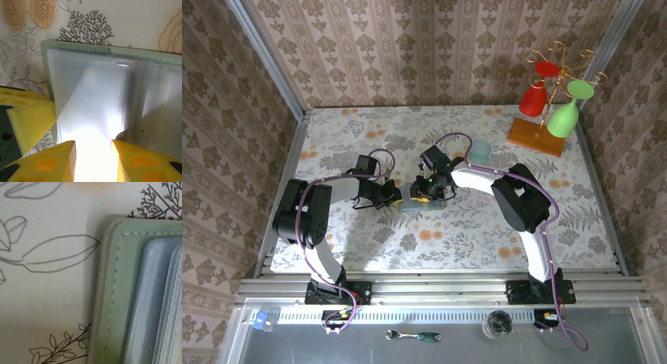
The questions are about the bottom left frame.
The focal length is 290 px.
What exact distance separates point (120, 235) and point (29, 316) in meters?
0.03

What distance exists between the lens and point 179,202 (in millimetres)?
88

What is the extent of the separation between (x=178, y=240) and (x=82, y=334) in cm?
4.0

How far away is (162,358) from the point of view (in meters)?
0.09

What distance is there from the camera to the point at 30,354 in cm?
7.4

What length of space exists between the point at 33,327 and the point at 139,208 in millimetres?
43

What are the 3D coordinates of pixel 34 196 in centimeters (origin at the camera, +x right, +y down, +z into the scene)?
(-1.2, -1.6, 6.3)

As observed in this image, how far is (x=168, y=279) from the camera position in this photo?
0.08m

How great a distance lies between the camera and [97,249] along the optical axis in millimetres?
76

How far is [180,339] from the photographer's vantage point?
0.292 feet

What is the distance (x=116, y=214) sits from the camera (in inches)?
3.00

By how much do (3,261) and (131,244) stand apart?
33mm

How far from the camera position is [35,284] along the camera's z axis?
0.227ft

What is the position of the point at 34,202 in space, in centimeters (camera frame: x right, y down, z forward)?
(-1.2, -1.5, 6.4)

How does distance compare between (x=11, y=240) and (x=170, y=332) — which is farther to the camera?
(x=170, y=332)

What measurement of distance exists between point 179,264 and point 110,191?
0.089ft

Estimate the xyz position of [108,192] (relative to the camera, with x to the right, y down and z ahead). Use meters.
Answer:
(0.004, -0.020, 0.073)

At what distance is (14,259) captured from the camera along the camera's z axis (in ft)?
0.21

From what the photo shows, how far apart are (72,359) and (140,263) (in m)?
0.03
